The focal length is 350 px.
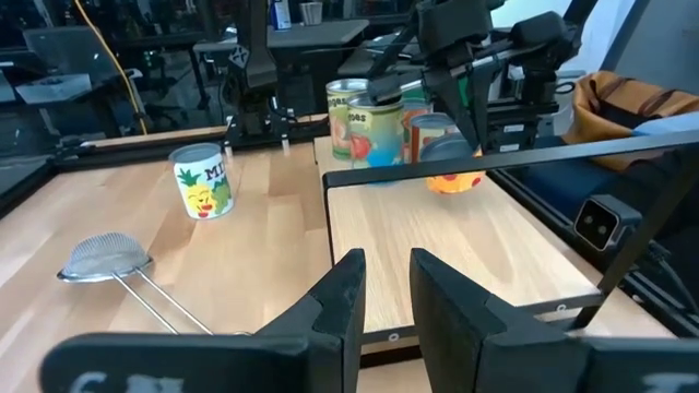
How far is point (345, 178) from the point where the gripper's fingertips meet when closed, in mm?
59

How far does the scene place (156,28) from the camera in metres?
3.073

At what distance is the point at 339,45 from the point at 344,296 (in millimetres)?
1022

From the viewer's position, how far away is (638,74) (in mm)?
1179

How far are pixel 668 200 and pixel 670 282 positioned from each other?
15.9 centimetres

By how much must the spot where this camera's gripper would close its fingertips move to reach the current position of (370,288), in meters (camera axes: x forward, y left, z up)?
(0.174, -0.004, -0.052)

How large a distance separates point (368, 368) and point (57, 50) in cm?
316.4

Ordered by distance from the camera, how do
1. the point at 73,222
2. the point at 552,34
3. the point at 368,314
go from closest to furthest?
the point at 368,314 < the point at 552,34 < the point at 73,222

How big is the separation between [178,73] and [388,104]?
3.546m

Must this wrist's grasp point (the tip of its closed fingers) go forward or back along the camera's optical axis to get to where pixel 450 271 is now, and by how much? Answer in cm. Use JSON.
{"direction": "back", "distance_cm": 2.1}

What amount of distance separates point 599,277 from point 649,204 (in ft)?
1.187

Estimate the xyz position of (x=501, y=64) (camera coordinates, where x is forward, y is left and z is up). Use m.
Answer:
(0.347, -0.147, 0.133)

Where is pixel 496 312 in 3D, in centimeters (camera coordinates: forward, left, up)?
(6.6, -2.7, -2.1)

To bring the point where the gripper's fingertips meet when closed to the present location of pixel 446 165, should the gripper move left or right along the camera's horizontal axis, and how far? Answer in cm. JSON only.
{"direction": "right", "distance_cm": 3.4}

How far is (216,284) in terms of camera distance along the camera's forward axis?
364 millimetres

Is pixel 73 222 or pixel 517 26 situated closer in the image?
pixel 517 26

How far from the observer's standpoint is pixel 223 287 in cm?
35.9

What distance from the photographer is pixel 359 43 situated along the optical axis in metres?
1.215

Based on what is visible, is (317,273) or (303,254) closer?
(317,273)

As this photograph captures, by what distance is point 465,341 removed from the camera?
0.211 feet

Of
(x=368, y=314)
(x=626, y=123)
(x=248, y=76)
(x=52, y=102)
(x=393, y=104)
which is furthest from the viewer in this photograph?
(x=52, y=102)

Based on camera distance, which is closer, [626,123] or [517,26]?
[517,26]

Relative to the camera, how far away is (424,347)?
89 millimetres

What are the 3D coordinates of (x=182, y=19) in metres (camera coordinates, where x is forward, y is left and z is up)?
(3.129, 1.517, 1.614)

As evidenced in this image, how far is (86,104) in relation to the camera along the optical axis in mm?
1745

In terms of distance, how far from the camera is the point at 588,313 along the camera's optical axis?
0.277 meters

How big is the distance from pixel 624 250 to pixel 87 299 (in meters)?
0.477
